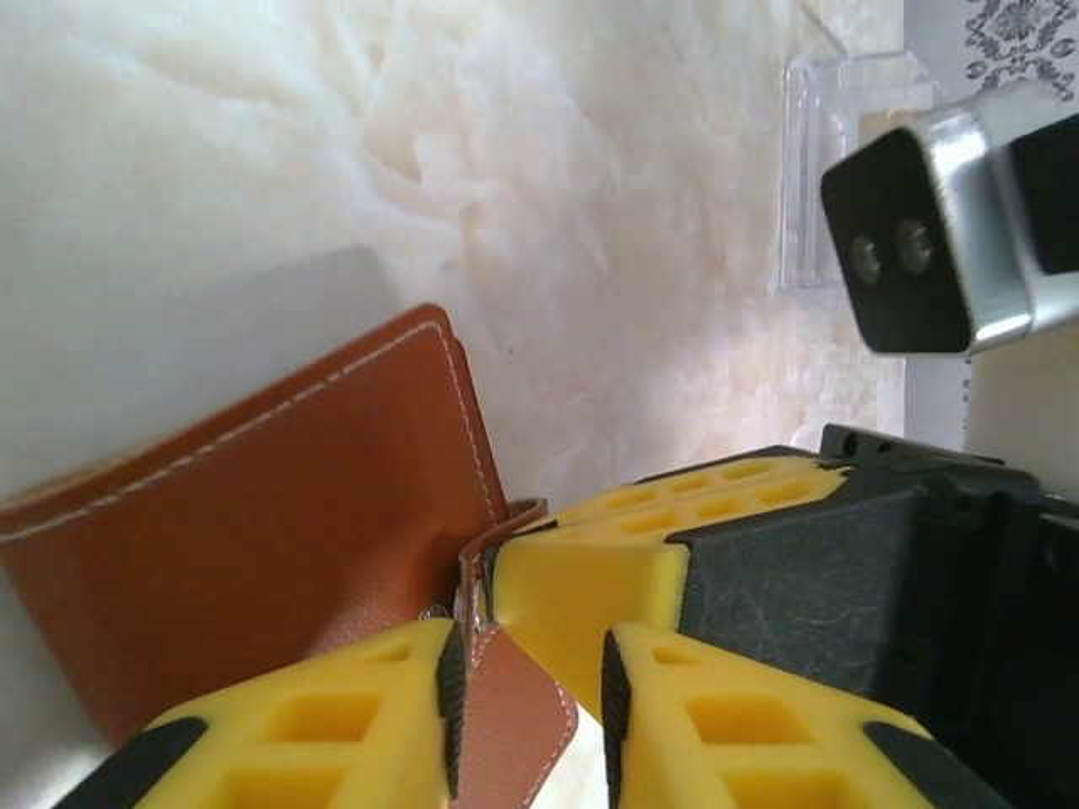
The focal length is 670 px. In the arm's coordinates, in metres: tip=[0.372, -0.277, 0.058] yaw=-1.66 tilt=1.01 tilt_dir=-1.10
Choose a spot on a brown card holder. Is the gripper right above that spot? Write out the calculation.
Brown card holder: at (297, 526)
Spot straight below the gripper: (355, 604)
Offset right in the image ≈ -0.012 m
Offset up in the image ≈ 0.015 m
Image right, in the arm's axes = (cos(yaw), sin(yaw)) = (cos(-1.66), sin(-1.66)) = (-0.089, -0.996)
Image up, in the arm's axes = (-sin(yaw), cos(yaw)) = (0.996, -0.089)
Move = offset right · image right + offset up · image up = -0.012 · (-0.089, -0.996) + 0.015 · (0.996, -0.089) = (0.016, 0.011) m
Target = tip + move = (0.372, -0.277) + (0.016, 0.011) = (0.388, -0.266) m
Length of the move = √(0.016² + 0.011²) = 0.019 m
Lined up (within 0.02 m)? 0.019 < 0.02, so yes
